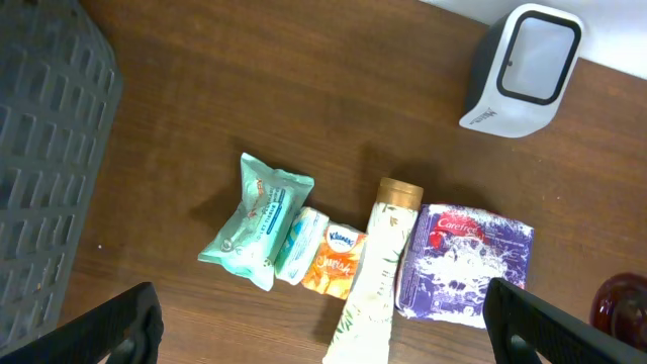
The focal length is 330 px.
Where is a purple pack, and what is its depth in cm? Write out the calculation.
Position in the image: (470, 246)
Edges: (403, 257), (526, 277)
Size in the image = √((526 - 403)² + (277 - 257)²) = 125 px
Real size ≈ 13.2 cm
Distance from the camera = focal length · real size / size in the image = 330 · 13.2 / 125 = 34.8 cm
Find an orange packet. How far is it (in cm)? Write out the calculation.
Position in the image: (334, 267)
Edges: (323, 293), (349, 227)
Size in the image = √((349 - 323)² + (293 - 227)²) = 71 px
Real size ≈ 7.4 cm
Distance from the camera = focal length · real size / size in the image = 330 · 7.4 / 71 = 34.4 cm
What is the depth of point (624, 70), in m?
0.444
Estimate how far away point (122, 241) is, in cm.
34.6
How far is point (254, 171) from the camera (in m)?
0.341
